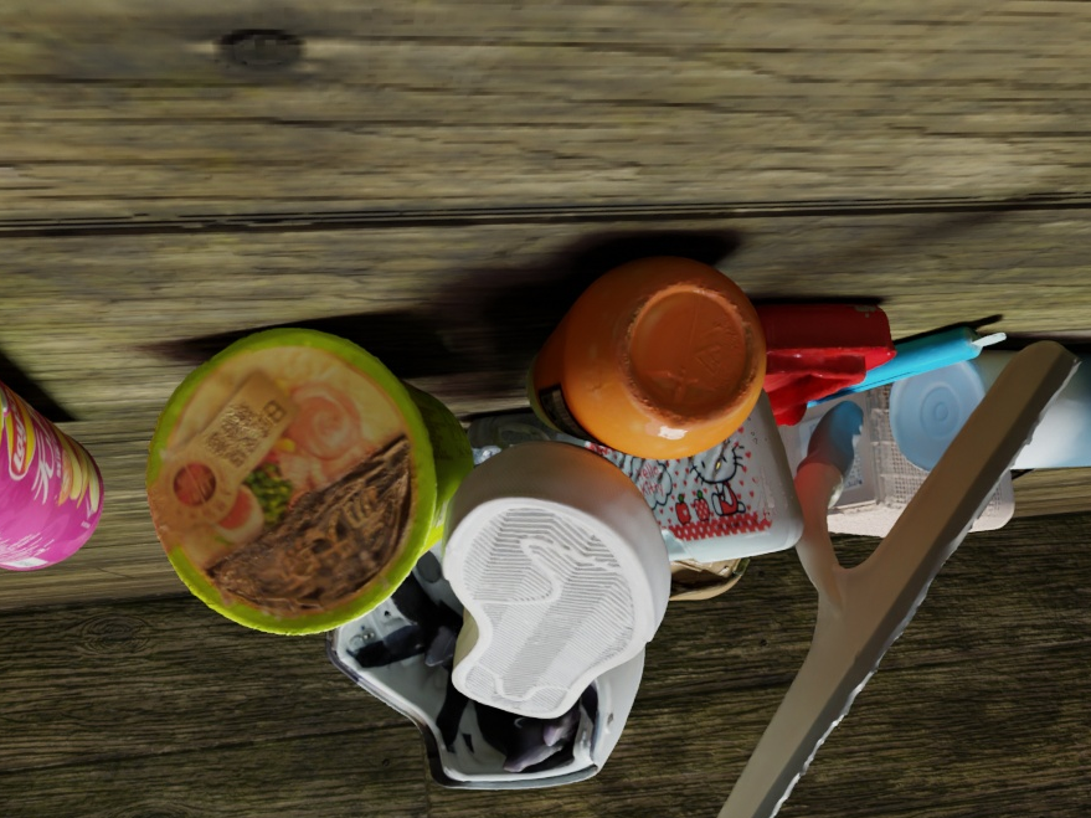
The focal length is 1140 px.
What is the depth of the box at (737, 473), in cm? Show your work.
Opposite edges: (657, 519), (889, 332)
Real size across the view ≈ 13.9 cm
Size in pixels = sqrt((889 - 657)^2 + (519 - 332)^2) = 298 px
Distance = focal length * real size / size in pixels = 1140 * 13.9 / 298 = 53.2 cm
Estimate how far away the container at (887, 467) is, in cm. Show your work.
Opposite edges: (781, 427), (1013, 514)
Real size across the view ≈ 14.5 cm
Size in pixels = sqrt((1013 - 781)^2 + (514 - 427)^2) = 248 px
Distance = focal length * real size / size in pixels = 1140 * 14.5 / 248 = 66.7 cm
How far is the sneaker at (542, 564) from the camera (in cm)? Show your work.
Opposite edges: (555, 442), (555, 717)
Real size across the view ≈ 11.7 cm
Size in pixels = 717 - 442 = 275 px
Distance = focal length * real size / size in pixels = 1140 * 11.7 / 275 = 48.5 cm
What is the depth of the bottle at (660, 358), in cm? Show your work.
Opposite edges: (529, 375), (765, 375)
Real size across the view ≈ 8.7 cm
Size in pixels = 765 - 529 = 236 px
Distance = focal length * real size / size in pixels = 1140 * 8.7 / 236 = 42.0 cm
